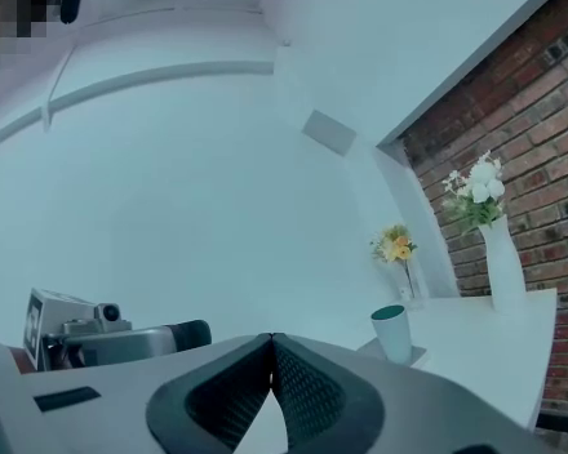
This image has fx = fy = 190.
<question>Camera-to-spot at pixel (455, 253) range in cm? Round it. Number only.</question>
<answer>68</answer>
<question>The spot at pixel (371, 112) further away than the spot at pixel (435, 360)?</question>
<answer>Yes.</answer>
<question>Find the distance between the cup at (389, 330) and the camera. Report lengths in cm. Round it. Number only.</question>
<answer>35</answer>
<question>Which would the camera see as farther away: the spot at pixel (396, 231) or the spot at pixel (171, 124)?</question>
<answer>spot at pixel (171, 124)</answer>
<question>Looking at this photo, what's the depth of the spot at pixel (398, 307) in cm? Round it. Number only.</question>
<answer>39</answer>
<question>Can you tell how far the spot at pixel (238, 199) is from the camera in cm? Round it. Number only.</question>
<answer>69</answer>
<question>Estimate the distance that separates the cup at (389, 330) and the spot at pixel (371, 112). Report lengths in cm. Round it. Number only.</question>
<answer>82</answer>
